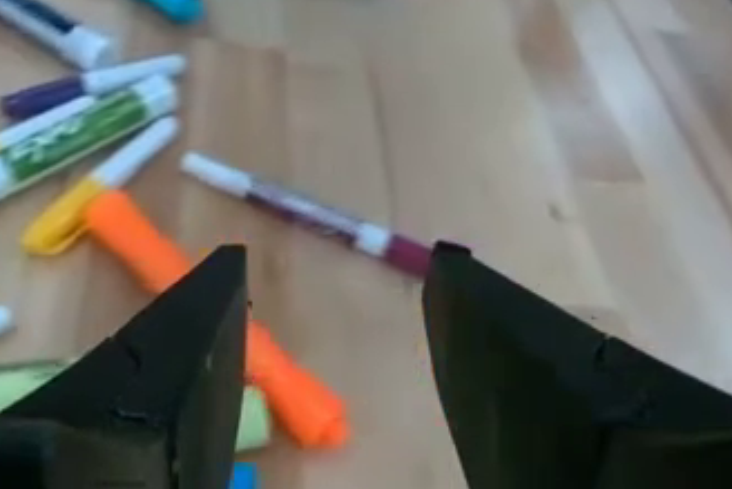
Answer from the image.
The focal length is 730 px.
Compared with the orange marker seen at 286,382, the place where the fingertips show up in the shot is higher.
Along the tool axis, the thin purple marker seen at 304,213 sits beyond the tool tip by 17 cm.
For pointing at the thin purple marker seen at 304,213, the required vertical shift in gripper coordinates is down.
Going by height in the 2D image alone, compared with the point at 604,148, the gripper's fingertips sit lower.
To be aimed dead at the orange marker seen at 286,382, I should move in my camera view down.
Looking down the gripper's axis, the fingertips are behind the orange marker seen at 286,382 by 10 cm.
